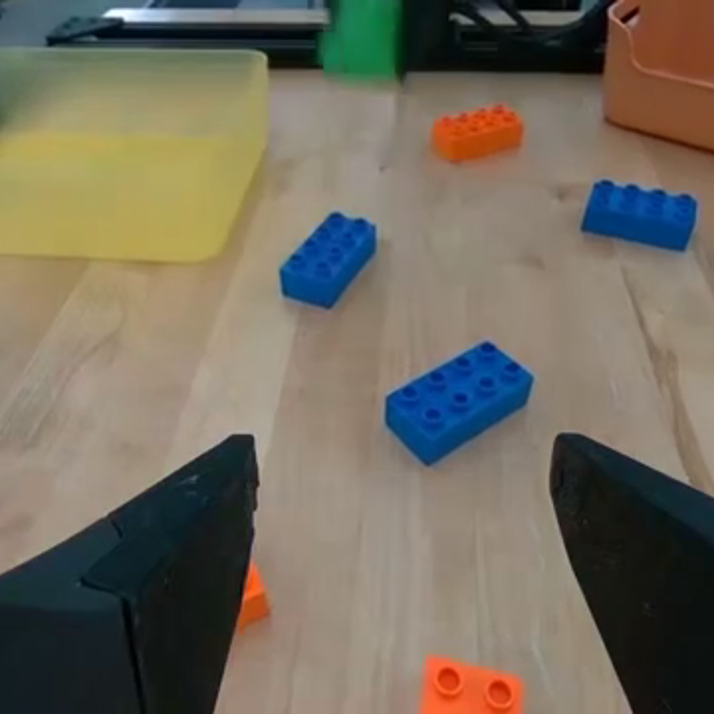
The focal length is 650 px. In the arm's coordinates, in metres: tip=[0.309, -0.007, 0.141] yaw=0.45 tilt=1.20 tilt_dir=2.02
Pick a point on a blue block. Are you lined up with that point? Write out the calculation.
Blue block: pixel (459, 399)
Where the gripper would land if lowered straight down: below the image
Offset right in the image ≈ 0.041 m
Offset up in the image ≈ 0.139 m
Image right, in the arm's axes = (cos(yaw), sin(yaw)) = (cos(0.45), sin(0.45)) = (0.900, 0.435)
Image up, in the arm's axes = (-sin(yaw), cos(yaw)) = (-0.435, 0.900)
Move = offset right × image right + offset up × image up = 0.041 × (0.900, 0.435) + 0.139 × (-0.435, 0.900) = (-0.024, 0.143) m
Goal = tip + move = (0.309, -0.007) + (-0.024, 0.143) = (0.285, 0.136) m
Distance to move = √((-0.024)² + 0.143²) = 0.145 m
Lined up (within 0.02 m)? 0.145 ≥ 0.02, so no
